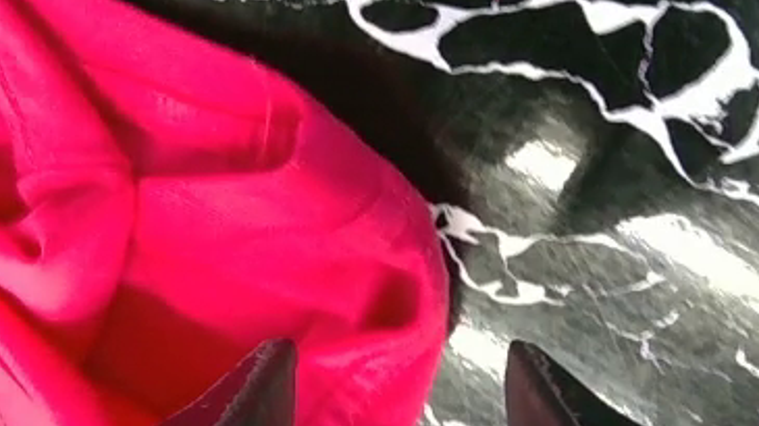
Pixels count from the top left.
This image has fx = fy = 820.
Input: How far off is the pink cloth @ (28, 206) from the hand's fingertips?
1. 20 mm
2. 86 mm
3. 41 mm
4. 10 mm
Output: 2
